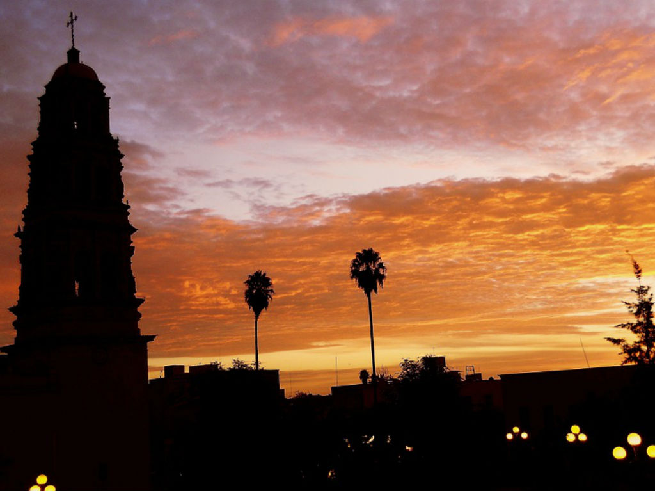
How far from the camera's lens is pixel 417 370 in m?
68.1

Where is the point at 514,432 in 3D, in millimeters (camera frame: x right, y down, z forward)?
(12137, 12116, 45281)

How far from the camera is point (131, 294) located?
41875 millimetres

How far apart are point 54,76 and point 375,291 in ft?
141

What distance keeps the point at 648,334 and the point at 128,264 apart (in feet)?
134

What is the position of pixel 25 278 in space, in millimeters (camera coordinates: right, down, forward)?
(-18010, 1982, 41594)

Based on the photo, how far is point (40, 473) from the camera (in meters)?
36.9

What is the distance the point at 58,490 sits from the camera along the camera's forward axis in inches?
1478

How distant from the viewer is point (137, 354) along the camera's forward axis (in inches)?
1639

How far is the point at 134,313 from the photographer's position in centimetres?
4172

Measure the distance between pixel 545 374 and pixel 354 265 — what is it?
26.2 metres

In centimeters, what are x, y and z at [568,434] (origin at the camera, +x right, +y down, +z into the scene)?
(1147, 902, 3325)

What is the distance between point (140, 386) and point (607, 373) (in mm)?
35974

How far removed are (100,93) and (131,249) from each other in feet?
32.1

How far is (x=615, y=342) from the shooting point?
57531mm

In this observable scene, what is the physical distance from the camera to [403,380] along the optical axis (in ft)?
207

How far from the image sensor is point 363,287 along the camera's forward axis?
76.5 meters
